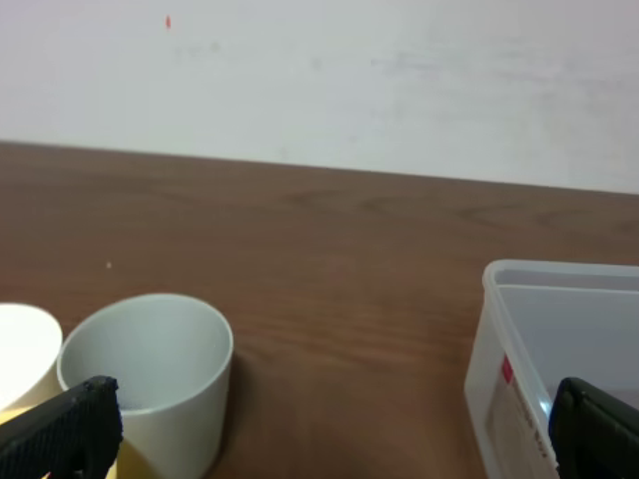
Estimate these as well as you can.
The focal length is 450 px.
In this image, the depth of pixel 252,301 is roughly 371mm.
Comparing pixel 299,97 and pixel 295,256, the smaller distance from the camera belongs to pixel 295,256.
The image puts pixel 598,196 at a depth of 583mm.
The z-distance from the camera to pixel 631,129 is 539mm.
